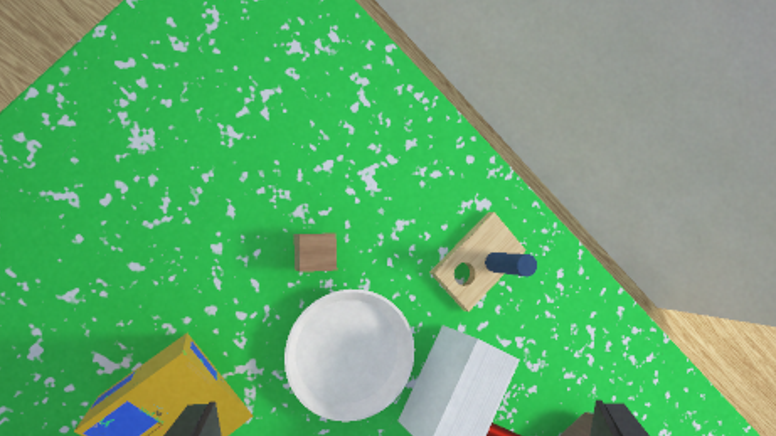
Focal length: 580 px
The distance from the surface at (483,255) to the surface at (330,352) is 15.5 cm.
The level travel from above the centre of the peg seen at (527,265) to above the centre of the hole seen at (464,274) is 3.0 cm.
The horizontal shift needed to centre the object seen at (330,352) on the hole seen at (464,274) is 11.9 cm.
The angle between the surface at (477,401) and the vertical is 90°.
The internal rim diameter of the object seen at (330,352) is 10.1 cm.
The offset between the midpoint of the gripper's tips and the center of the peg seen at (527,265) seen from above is 19.0 cm.
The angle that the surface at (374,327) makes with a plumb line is 90°.
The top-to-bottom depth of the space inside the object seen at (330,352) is 1.4 cm.
